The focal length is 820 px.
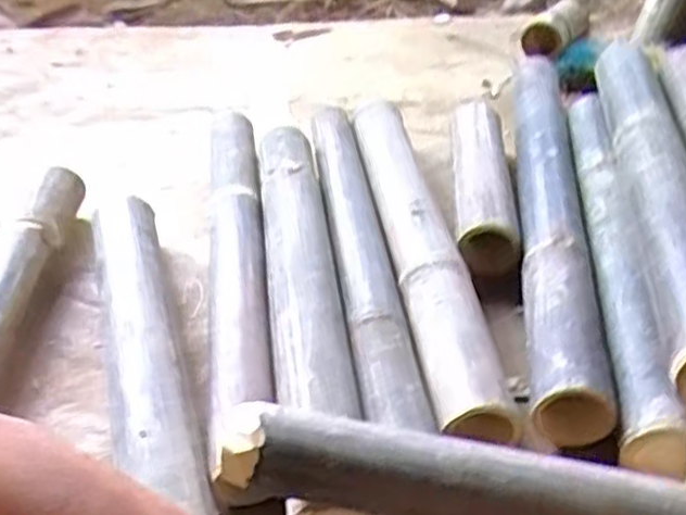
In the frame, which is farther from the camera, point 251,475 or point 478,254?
point 478,254

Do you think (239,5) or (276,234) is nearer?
(276,234)

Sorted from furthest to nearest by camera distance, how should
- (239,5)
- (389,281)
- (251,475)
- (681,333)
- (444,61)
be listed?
(239,5) → (444,61) → (389,281) → (681,333) → (251,475)

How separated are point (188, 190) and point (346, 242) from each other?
0.993ft

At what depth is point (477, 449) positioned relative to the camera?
1.831 feet

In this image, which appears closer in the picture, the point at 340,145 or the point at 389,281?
the point at 389,281

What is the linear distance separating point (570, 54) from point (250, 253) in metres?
0.679

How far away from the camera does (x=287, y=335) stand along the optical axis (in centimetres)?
76.7

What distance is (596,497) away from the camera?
0.537 m

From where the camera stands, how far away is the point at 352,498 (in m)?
0.563

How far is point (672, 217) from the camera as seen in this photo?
76.0 centimetres

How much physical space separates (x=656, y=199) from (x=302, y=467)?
44.5 cm

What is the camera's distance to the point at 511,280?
86.5 centimetres

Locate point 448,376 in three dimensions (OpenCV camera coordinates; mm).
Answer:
(94, 105, 723)

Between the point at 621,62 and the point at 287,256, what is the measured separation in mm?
513

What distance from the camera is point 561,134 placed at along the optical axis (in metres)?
1.046

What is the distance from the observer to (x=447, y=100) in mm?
1248

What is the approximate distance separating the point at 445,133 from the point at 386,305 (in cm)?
43.2

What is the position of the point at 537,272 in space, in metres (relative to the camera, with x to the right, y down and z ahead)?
(0.199, 0.015, 0.834)

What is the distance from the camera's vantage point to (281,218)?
91.8 cm

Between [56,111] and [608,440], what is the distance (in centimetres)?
95.6

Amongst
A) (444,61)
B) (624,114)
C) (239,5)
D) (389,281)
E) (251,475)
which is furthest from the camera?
(239,5)

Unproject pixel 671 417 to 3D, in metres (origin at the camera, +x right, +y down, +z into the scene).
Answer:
(0.261, 0.127, 0.648)
